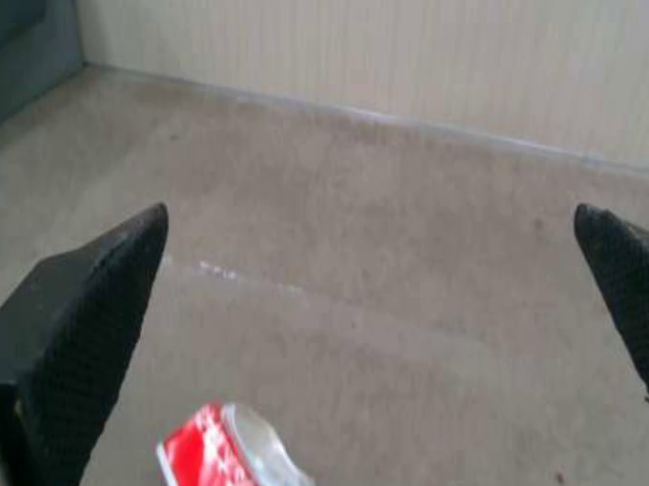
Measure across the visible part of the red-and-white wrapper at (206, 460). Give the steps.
Physical span ≈ 12.2 cm
Opposite edges: (158, 460), (291, 460)
Span in the image = 291 − 158 = 133 px
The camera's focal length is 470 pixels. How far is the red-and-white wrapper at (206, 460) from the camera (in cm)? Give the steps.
Depth = focal length × physical span / span in the image = 470 × 12.2 / 133 = 43.1 cm
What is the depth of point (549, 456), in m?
0.456
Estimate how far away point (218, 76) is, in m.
1.018
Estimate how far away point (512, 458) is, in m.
0.452
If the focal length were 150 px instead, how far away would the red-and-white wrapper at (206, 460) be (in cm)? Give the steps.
Depth = focal length × physical span / span in the image = 150 × 12.2 / 133 = 13.8 cm
